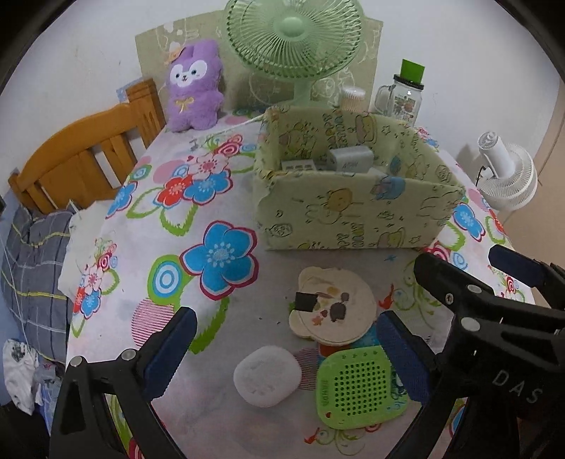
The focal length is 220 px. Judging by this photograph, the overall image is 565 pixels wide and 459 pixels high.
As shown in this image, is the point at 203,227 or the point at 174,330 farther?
the point at 203,227

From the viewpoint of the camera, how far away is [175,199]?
273 millimetres

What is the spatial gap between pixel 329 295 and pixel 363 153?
0.18 metres

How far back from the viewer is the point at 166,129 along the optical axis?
0.42 m

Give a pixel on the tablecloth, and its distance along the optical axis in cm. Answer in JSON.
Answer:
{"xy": [212, 197], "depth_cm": 27.3}

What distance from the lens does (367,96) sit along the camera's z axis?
450 millimetres

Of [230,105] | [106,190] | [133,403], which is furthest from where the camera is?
[106,190]

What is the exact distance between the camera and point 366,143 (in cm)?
26.0

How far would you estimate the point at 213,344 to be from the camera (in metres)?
0.17

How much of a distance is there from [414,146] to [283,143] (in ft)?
0.57

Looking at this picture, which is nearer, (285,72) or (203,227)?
(203,227)

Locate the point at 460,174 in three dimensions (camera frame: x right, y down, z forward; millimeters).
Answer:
(382, -159, 338)

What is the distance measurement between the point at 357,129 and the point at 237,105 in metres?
0.37

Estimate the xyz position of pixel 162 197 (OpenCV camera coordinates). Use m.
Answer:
(-0.181, -0.073, 0.278)

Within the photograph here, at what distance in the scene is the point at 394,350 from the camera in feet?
0.28

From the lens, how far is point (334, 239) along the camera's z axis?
0.20 metres

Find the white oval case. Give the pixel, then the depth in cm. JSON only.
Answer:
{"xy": [267, 376], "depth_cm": 14.2}

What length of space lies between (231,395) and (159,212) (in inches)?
9.56

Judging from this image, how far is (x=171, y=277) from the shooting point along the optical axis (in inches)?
8.14
